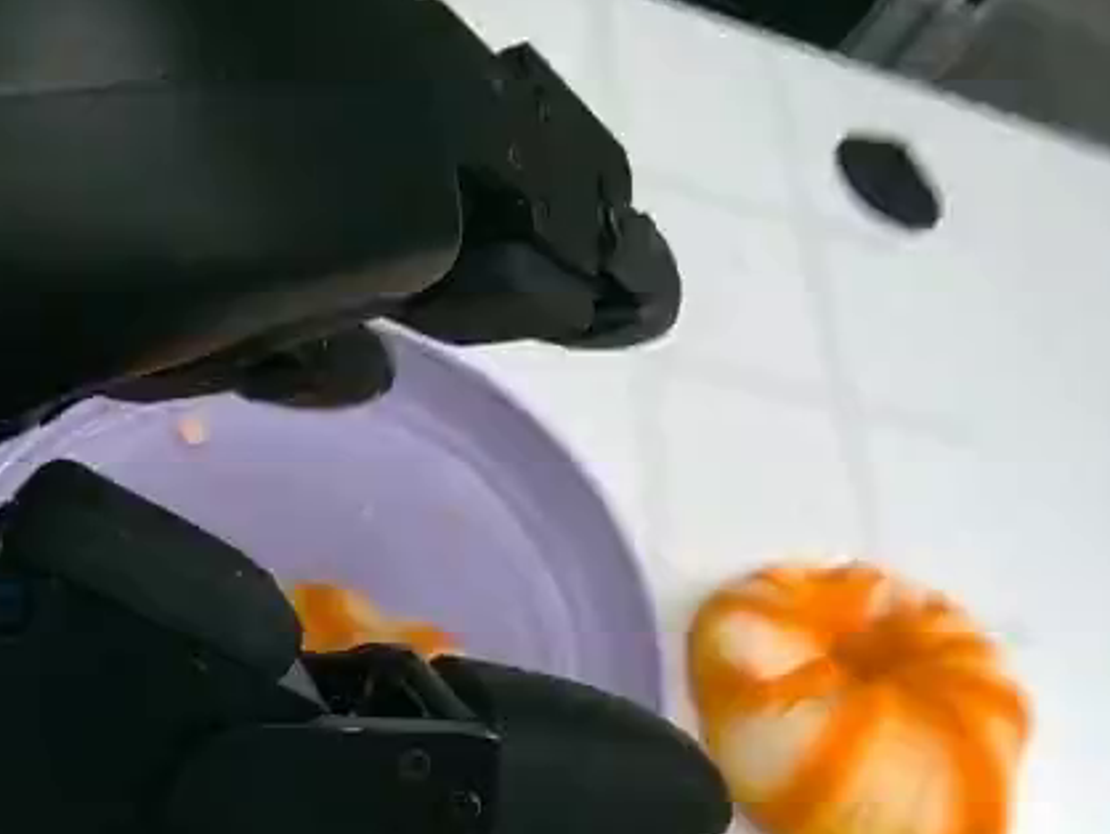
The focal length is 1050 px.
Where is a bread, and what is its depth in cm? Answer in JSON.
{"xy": [864, 721], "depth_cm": 28.0}
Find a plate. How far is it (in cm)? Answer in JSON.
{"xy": [601, 577], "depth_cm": 29.6}
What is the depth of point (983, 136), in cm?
51.8
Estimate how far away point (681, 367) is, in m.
0.373
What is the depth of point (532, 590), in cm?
30.2
